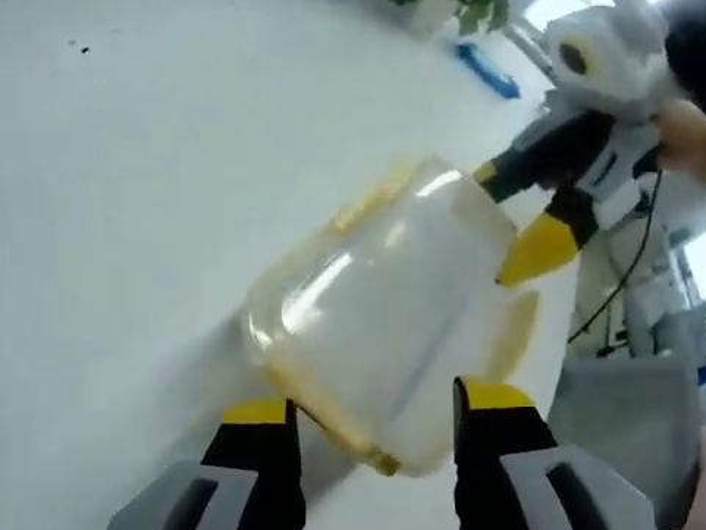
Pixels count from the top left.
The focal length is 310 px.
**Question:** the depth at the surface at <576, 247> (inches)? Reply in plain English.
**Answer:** The surface at <576, 247> sits 5.2 in from the camera.

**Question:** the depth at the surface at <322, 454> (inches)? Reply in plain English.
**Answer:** The surface at <322, 454> sits 6.2 in from the camera.

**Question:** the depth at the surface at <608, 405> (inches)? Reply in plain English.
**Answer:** The surface at <608, 405> sits 8.7 in from the camera.

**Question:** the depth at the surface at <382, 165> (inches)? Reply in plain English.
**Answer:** The surface at <382, 165> sits 10.8 in from the camera.

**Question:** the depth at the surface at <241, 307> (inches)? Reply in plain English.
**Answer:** The surface at <241, 307> sits 6.8 in from the camera.

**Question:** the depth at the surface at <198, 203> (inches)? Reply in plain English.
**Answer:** The surface at <198, 203> sits 7.2 in from the camera.

